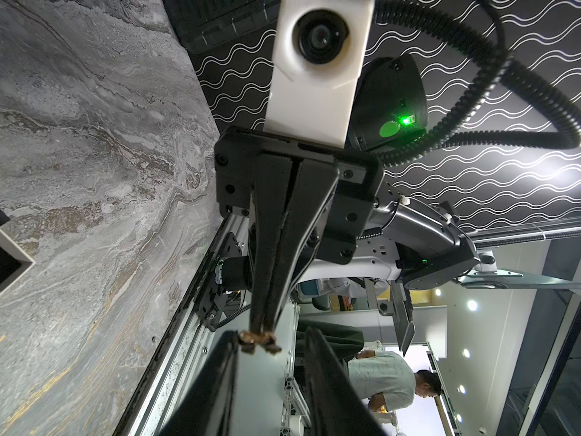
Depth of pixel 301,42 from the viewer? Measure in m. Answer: 0.112 metres.
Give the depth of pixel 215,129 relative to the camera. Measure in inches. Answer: 23.0 inches.
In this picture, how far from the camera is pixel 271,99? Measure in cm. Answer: 13.0 centimetres.
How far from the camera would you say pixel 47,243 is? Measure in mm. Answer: 216 millimetres.
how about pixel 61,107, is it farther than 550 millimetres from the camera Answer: No.
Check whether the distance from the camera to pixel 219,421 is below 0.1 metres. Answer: Yes.
